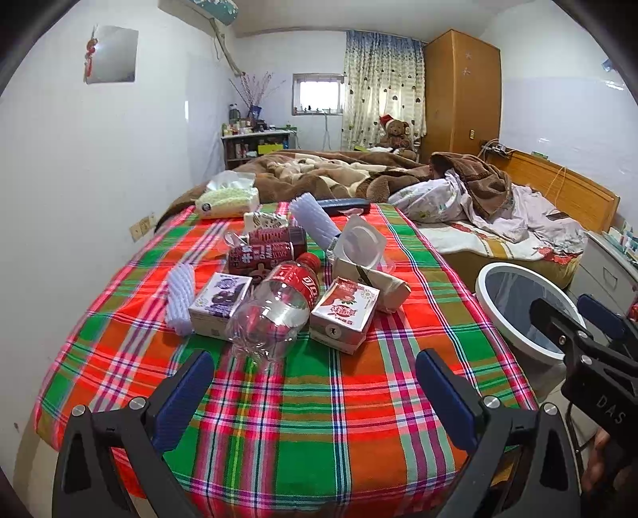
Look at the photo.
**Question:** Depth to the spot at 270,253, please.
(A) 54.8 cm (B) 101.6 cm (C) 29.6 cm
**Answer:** (C)

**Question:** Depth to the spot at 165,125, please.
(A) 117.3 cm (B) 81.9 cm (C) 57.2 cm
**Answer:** (A)

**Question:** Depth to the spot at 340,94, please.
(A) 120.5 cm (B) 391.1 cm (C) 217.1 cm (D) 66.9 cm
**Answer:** (C)

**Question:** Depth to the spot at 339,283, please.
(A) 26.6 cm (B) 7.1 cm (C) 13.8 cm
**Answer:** (A)

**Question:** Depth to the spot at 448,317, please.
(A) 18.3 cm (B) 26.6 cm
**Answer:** (B)

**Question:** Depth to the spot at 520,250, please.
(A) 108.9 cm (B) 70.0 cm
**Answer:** (B)

